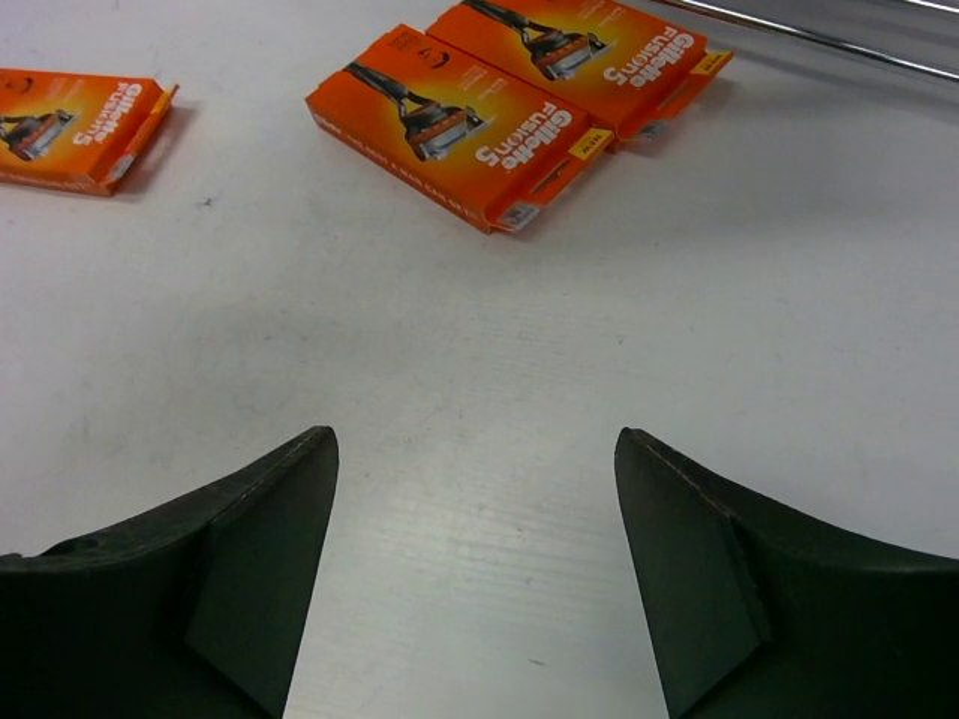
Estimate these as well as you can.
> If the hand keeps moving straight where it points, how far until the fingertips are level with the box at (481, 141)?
26.2 cm
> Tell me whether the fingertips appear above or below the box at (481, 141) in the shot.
below
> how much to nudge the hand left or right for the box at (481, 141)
0.6 cm right
